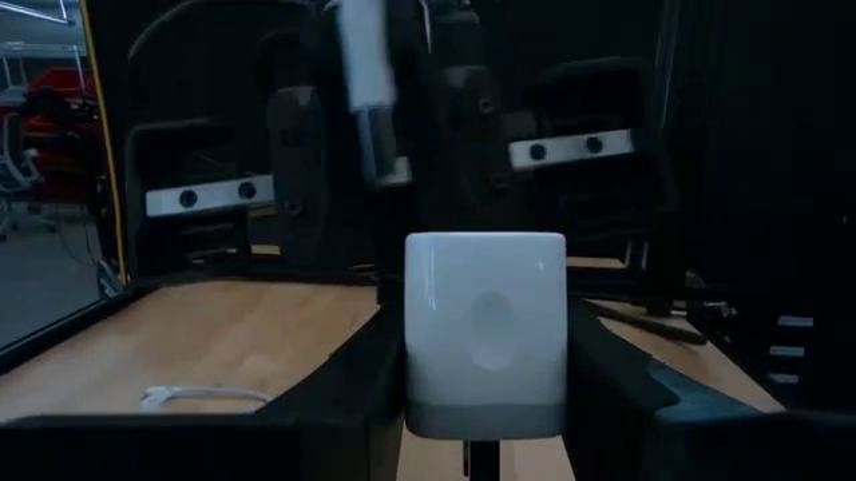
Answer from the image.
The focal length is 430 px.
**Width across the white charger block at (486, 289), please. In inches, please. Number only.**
1.2

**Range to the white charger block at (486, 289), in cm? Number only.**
8.4

